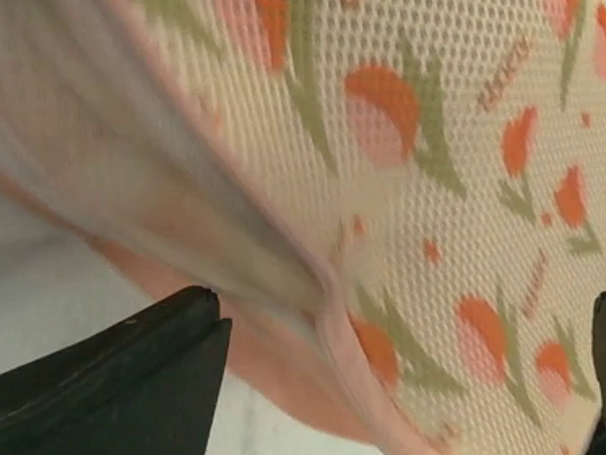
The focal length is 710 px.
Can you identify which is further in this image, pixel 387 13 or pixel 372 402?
pixel 372 402

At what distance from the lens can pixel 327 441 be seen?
271 mm

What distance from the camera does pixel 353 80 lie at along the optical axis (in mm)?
149

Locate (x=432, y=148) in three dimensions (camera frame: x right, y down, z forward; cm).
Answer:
(3.2, -1.9, 17.0)

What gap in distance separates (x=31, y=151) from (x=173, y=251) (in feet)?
0.108

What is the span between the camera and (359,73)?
0.150m

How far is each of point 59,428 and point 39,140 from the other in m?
0.058

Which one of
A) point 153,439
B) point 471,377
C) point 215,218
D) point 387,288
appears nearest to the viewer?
point 153,439

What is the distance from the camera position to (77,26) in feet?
0.385

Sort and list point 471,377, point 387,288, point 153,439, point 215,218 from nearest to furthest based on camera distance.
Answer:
point 153,439
point 215,218
point 387,288
point 471,377

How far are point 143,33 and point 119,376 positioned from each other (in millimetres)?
52

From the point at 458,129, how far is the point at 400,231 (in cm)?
3.0

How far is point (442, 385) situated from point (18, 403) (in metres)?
0.121

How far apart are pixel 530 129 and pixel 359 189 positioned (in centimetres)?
6.8

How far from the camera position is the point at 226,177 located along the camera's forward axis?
0.433 feet

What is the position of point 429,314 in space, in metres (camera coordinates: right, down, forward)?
(0.034, 0.023, 0.182)

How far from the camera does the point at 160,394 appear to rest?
0.120 meters

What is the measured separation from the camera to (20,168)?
13.9 centimetres

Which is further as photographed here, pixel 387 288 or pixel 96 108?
pixel 387 288

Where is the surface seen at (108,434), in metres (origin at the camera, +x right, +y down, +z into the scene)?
(-0.026, 0.028, 0.103)

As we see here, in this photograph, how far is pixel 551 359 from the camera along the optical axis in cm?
22.2

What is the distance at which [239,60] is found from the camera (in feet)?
0.425

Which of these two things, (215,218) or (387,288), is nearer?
(215,218)
